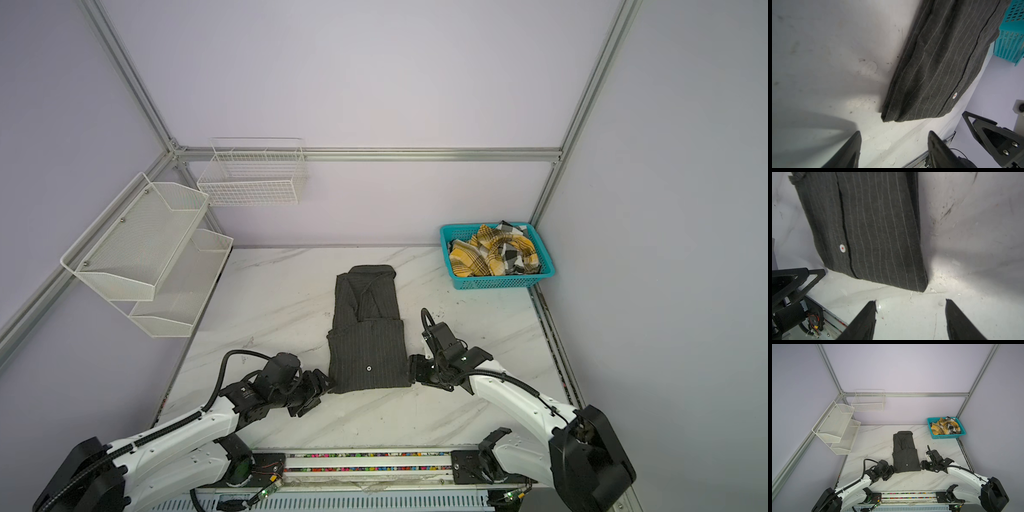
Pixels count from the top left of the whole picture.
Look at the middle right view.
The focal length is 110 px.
gripper-frame up/down to the cloth at (x=868, y=214):
up: 5.6 centimeters
the cloth at (x=868, y=214) offset left or right:
left: 4.5 centimeters
